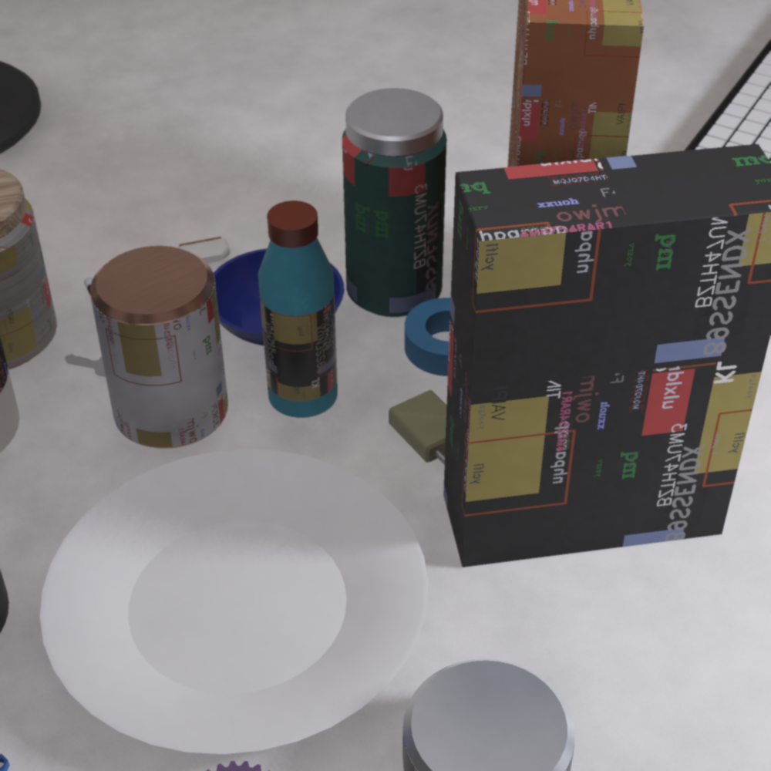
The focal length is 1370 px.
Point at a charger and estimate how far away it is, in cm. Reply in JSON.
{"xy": [422, 424], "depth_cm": 86.2}
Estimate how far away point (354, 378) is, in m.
0.916
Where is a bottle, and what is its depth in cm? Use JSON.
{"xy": [297, 314], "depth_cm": 83.0}
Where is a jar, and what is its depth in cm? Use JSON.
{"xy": [394, 200], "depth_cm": 88.9}
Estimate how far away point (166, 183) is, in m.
1.086
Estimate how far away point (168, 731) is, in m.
0.697
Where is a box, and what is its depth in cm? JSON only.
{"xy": [604, 349], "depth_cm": 69.6}
